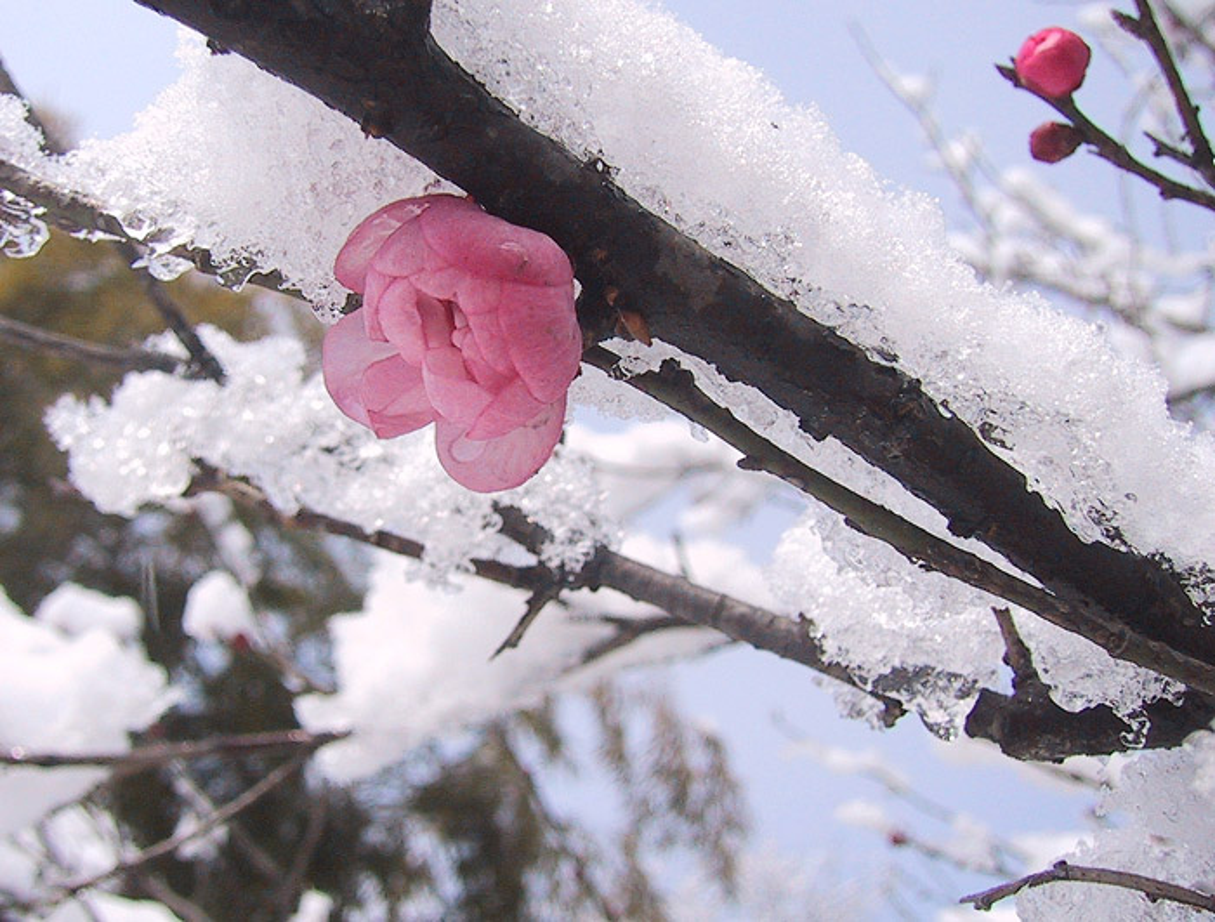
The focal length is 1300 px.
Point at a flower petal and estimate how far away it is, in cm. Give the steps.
Position in the image: (492, 245)
Endpoints: (419, 217), (573, 276)
Span in pixels = sqrt((573 - 419)^2 + (276 - 217)^2) = 165 px
Real span: about 1.1 cm
Distance = focal length * real span / span in pixels = 1300 * 1.1 / 165 = 8.7 cm
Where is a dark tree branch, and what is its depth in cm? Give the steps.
Position in the image: (592, 575)
Endpoints: (197, 476), (899, 705)
Span in pixels = sqrt((899 - 197)^2 + (705 - 476)^2) = 738 px
Real span: about 7.9 cm
Distance = focal length * real span / span in pixels = 1300 * 7.9 / 738 = 13.9 cm
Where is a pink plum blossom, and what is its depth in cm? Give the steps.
Position in the image: (455, 337)
Endpoints: (396, 202), (525, 480)
Span in pixels = sqrt((525 - 396)^2 + (480 - 202)^2) = 306 px
Real span: about 2.1 cm
Distance = focal length * real span / span in pixels = 1300 * 2.1 / 306 = 8.9 cm
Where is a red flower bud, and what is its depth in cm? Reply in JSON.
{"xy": [1052, 63], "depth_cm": 13.9}
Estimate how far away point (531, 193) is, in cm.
8.9
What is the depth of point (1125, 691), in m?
0.107
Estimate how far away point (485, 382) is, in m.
0.088
